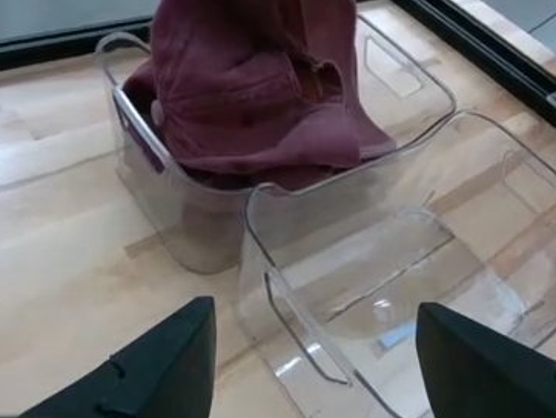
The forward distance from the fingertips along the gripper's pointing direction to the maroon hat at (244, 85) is 27.4cm.
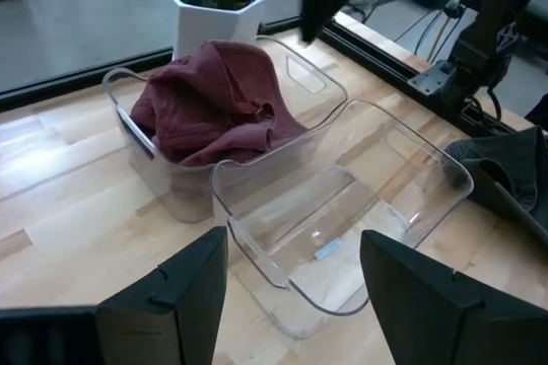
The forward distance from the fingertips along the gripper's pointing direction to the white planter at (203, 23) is 37.5cm.
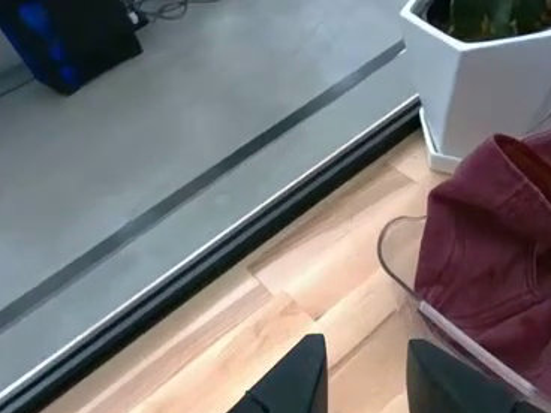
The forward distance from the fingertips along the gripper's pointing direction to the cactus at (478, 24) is 29.8cm.
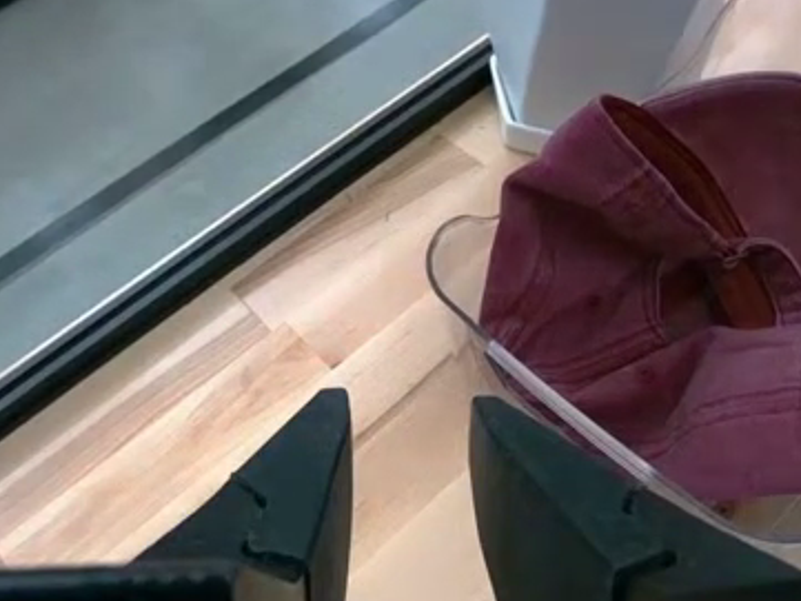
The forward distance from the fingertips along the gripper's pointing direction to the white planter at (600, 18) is 28.3cm.
